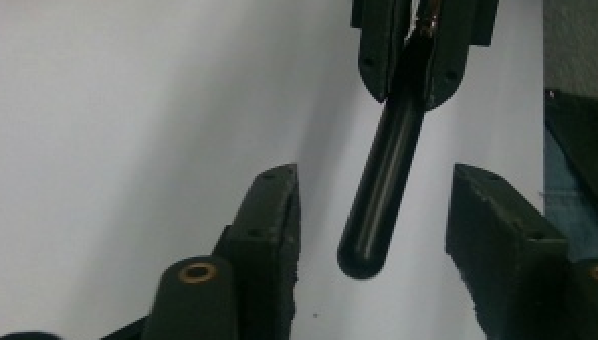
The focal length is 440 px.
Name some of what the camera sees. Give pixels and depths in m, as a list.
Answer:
- slim black rod [386, 173]: 0.114 m

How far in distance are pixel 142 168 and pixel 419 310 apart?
0.151 metres

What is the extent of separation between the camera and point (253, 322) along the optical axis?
0.078 metres

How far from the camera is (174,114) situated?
0.789 feet

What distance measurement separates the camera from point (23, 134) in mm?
243

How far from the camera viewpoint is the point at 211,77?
24.8 centimetres

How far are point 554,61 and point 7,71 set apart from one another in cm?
102.1

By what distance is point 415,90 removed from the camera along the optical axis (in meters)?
0.126

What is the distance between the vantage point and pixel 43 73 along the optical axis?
258 millimetres

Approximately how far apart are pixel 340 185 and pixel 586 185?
203 millimetres

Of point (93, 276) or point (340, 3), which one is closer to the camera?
point (93, 276)

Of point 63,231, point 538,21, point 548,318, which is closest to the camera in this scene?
point 548,318

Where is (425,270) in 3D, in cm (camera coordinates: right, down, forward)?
(5.8, 4.6, 19.6)

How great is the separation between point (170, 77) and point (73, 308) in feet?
0.412

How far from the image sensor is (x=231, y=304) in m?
0.065

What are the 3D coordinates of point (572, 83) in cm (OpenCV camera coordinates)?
(60.3, -18.9, 91.2)

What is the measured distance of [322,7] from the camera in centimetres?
26.3

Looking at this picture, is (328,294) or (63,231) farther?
(63,231)
